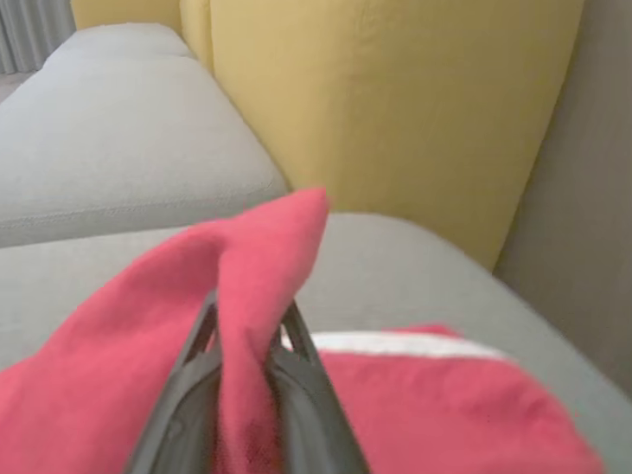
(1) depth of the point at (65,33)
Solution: Around 113.0 inches
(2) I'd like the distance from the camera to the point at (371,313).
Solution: Around 12.4 inches
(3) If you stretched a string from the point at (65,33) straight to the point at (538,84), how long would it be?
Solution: Around 131.1 inches
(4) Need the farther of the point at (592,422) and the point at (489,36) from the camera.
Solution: The point at (489,36)
